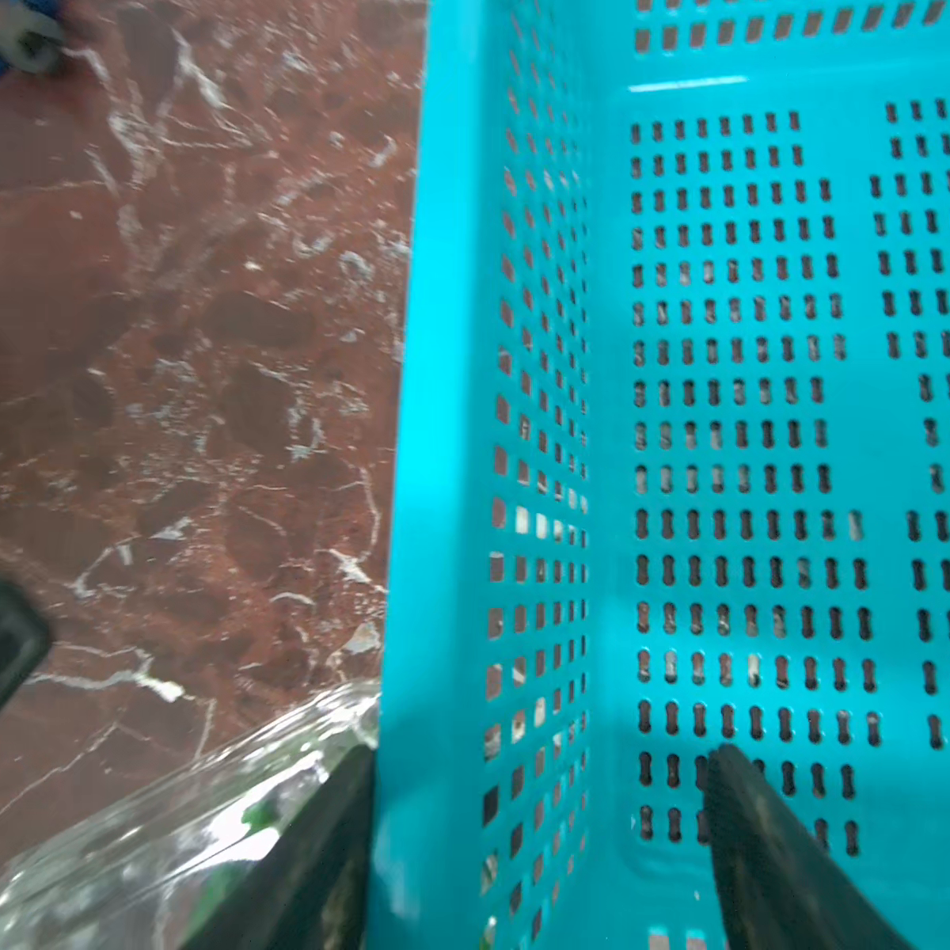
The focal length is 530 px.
the teal basket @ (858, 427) left or right of hand ... right
forward reach from fingertips to the teal basket ... 4 in
